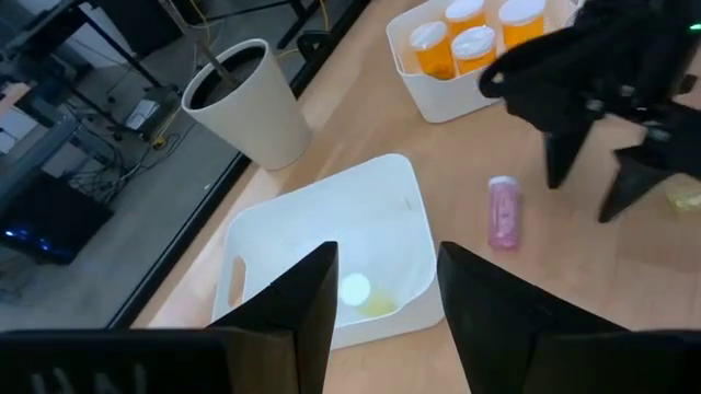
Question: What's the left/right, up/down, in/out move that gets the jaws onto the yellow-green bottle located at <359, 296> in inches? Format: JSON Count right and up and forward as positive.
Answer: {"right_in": -0.2, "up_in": -4.1, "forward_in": 5.2}

